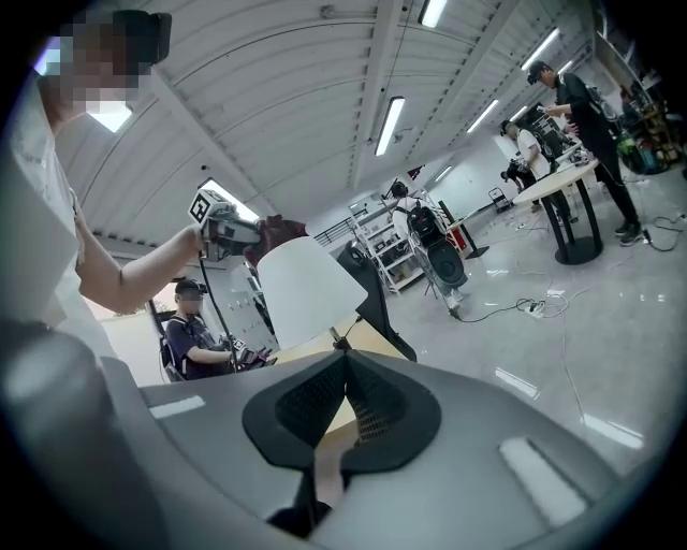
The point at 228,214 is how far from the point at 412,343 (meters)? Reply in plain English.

Around 1.87 m.

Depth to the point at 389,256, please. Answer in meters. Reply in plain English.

Estimated at 3.49 m.

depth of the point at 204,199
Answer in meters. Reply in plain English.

Close to 0.26 m.

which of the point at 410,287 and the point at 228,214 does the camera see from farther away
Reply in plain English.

I'd go with the point at 410,287.

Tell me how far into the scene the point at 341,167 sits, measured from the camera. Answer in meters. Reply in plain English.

Estimated at 2.99 m.

